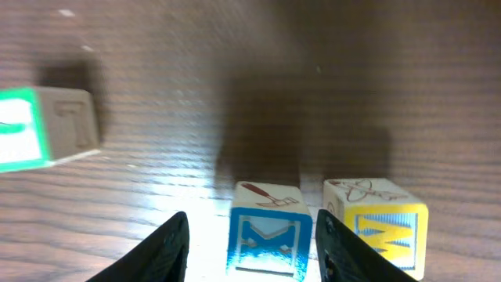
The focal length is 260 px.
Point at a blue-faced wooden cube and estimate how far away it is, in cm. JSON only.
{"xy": [270, 220], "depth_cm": 9.2}
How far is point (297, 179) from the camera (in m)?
0.121
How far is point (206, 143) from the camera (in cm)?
12.1
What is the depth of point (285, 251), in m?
0.093
